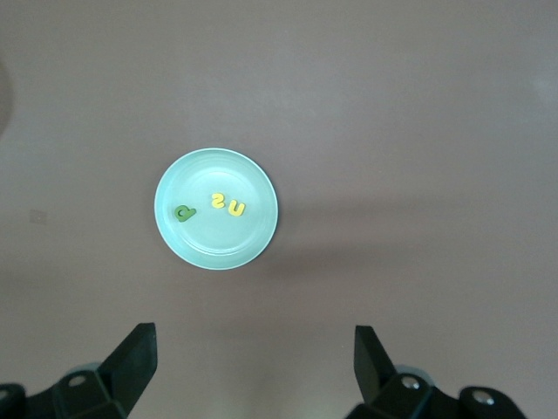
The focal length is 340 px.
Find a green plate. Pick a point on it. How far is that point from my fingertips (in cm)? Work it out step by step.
Where the fingertips would meet: at (259, 333), depth ≈ 16.4 cm
Green plate: at (219, 245), depth ≈ 56.9 cm
Ahead = object depth − fingertip depth = 56.9 − 16.4 = 40.5 cm
Right of the fingertips ≈ -9.3 cm
Down from the fingertips ≈ -0.1 cm
Distance = √(ahead² + right² + down²) = √(40.5² + (-9.3)² + (-0.1)²) = 41.6 cm
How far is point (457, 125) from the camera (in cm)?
52.7
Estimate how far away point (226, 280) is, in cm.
58.5
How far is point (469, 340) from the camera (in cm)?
58.6
